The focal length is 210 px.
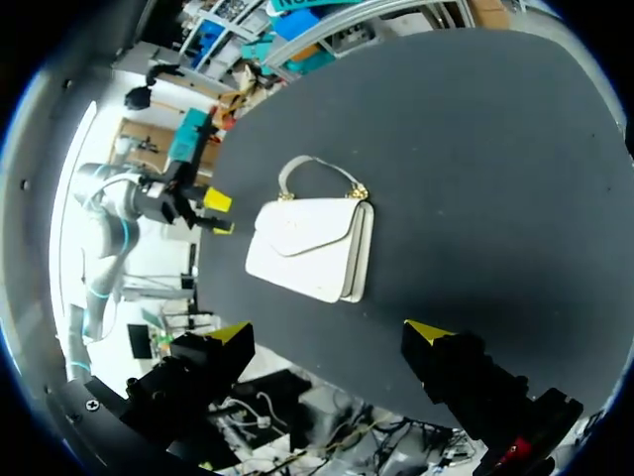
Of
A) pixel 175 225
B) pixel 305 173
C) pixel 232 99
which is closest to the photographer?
pixel 305 173

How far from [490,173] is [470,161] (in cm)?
3.1

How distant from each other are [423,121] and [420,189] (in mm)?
112

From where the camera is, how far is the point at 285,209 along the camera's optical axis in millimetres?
315

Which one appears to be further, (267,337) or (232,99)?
(232,99)

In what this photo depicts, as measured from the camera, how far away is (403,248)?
25.1cm

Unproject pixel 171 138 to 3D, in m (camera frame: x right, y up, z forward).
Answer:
(-2.418, 1.677, 2.251)

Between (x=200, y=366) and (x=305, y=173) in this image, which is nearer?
(x=200, y=366)

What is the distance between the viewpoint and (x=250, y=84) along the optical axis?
76.37 inches

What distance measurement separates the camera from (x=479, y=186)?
196mm

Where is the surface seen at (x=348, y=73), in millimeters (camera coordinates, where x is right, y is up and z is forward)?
(44, 378, 344)

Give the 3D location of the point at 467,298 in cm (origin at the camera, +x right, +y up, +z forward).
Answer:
(15.7, -5.9, 19.5)

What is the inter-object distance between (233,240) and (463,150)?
21.25 inches

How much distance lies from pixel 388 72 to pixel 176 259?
3.263 m

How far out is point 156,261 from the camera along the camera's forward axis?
2.231m

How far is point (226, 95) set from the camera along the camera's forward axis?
2479 millimetres

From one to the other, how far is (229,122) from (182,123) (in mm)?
1963

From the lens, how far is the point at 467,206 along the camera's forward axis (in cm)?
20.6

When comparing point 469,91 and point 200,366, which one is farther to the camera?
point 469,91

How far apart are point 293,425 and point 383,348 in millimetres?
1141

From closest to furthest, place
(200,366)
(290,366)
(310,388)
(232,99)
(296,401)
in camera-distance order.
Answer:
(200,366)
(296,401)
(310,388)
(290,366)
(232,99)

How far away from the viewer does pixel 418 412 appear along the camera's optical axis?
199 mm

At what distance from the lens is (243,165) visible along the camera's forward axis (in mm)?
547
